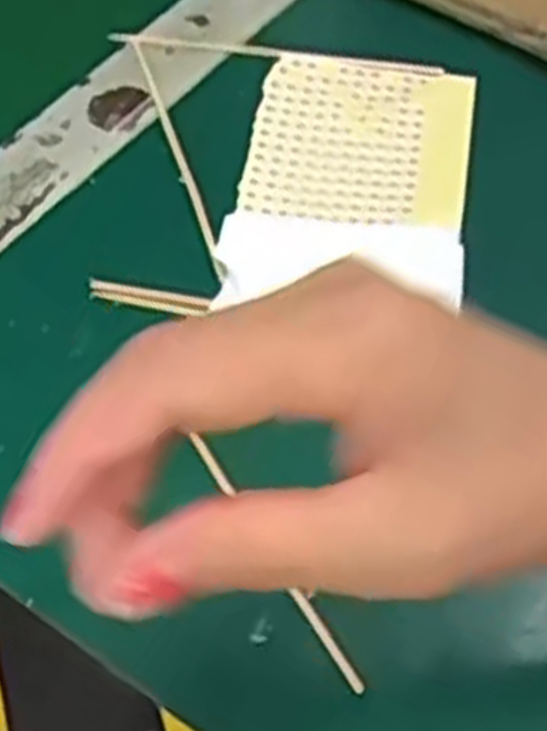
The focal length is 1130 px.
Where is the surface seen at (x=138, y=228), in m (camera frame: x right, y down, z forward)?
(-0.052, -0.053, 0.461)

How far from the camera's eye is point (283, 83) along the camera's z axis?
50.8 centimetres

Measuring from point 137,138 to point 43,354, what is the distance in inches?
4.61

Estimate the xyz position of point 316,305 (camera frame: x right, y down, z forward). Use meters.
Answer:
(0.008, -0.010, 0.199)

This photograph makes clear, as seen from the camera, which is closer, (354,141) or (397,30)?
(354,141)

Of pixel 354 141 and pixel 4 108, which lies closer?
pixel 354 141

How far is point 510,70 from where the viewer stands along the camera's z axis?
0.529 m

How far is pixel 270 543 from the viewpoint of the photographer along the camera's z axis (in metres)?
0.203

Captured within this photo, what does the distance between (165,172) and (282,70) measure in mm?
76

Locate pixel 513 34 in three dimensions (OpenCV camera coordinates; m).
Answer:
(0.110, -0.149, 0.525)

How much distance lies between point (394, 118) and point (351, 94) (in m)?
0.024

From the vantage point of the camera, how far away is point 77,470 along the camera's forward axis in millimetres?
199

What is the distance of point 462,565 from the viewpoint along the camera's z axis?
0.679 feet

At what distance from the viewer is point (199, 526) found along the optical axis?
20.7cm

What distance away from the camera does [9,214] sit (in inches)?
18.72

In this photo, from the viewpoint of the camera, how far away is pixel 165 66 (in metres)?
0.525

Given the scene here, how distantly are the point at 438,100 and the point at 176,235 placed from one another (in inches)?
5.23

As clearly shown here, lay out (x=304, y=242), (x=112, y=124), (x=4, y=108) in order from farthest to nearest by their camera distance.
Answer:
(x=4, y=108), (x=112, y=124), (x=304, y=242)

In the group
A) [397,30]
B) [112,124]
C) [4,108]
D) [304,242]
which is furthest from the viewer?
[4,108]

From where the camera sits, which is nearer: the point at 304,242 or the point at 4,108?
the point at 304,242

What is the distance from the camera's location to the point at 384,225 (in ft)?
1.495

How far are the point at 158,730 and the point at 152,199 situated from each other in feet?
0.723

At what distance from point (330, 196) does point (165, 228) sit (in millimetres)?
69
